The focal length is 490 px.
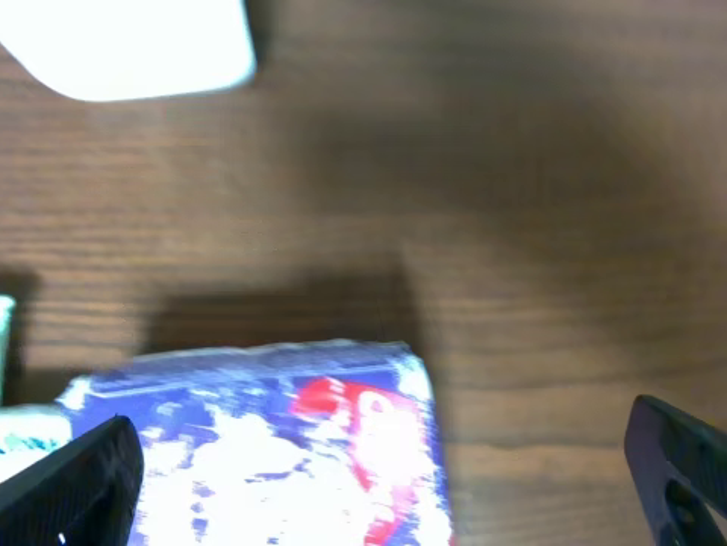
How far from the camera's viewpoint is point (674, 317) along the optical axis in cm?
22.8

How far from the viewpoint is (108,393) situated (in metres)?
0.156

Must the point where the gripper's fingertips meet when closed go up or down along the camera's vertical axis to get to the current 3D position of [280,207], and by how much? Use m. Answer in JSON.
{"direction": "up", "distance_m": 0.064}

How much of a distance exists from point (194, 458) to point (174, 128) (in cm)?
14.4

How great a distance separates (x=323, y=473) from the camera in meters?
0.157

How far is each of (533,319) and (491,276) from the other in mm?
28

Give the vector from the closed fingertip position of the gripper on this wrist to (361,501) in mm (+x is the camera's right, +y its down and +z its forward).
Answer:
(-2, 39, 63)

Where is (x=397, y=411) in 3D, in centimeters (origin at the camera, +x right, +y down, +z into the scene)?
(1.1, 4.5, 16.1)

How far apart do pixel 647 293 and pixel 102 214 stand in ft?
0.826

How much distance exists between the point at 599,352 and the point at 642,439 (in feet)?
0.481

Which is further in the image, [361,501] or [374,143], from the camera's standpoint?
[374,143]

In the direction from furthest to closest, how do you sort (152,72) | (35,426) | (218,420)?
(152,72)
(35,426)
(218,420)

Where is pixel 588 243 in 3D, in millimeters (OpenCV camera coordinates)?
(106, -14, 229)

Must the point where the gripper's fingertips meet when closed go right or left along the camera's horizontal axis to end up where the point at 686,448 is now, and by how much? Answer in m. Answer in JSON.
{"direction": "right", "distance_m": 0.050}

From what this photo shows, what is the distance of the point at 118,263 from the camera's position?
216mm

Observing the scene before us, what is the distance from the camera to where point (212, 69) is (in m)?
0.210

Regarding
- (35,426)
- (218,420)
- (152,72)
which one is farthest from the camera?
(152,72)

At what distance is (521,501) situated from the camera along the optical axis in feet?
0.713

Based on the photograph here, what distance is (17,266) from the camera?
213mm

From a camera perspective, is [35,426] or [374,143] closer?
[35,426]

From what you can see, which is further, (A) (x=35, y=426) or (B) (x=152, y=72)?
(B) (x=152, y=72)

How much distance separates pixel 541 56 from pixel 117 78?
0.193 metres

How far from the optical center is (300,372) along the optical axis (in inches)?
6.33

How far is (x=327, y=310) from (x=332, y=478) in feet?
0.259

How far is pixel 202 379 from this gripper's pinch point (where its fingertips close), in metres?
0.083

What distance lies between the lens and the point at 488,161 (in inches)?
9.04

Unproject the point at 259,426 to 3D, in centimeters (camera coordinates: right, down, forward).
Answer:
(-3.3, 4.9, 15.7)
